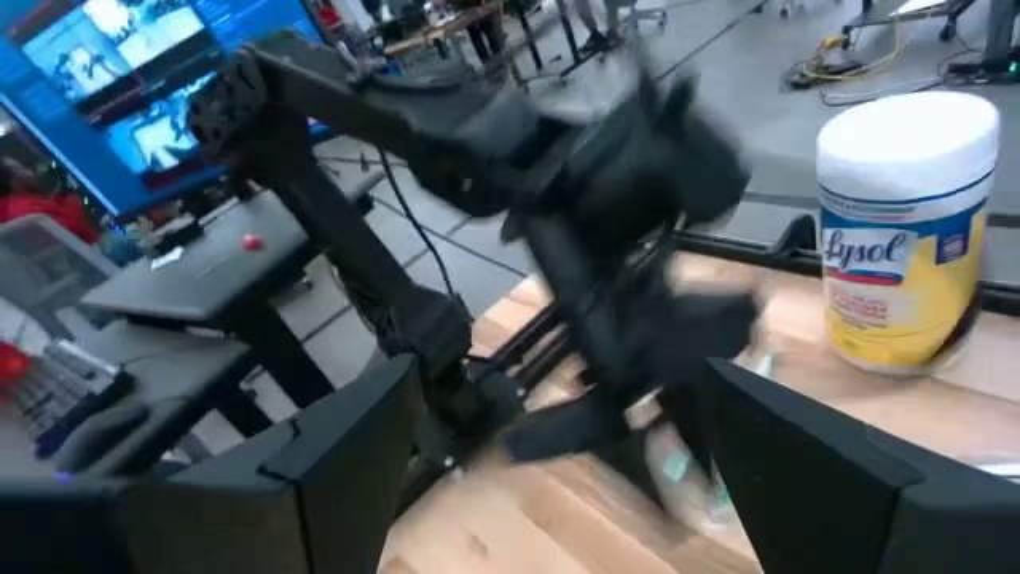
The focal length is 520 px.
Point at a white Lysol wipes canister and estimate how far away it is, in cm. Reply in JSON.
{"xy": [909, 149], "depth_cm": 34.2}
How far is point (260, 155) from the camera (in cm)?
41.4
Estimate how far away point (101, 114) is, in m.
0.932
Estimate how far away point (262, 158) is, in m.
0.417
